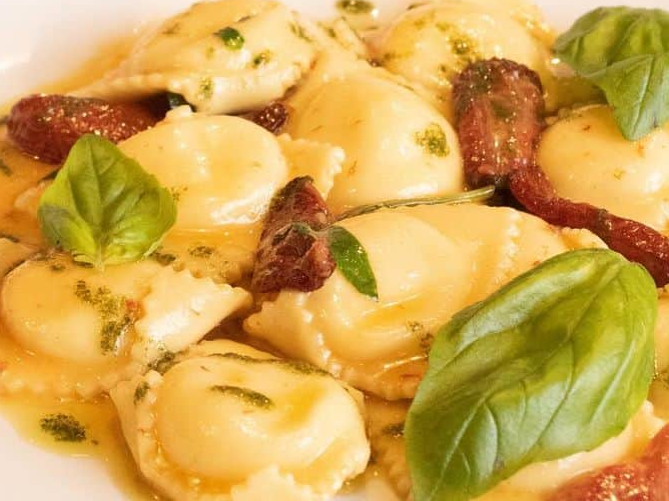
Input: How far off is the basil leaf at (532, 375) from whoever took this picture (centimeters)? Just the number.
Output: 41.2
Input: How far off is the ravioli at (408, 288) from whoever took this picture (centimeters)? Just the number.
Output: 46.3
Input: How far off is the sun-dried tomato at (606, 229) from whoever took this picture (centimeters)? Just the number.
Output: 48.6
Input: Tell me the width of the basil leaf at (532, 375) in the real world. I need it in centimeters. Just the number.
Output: 3.5
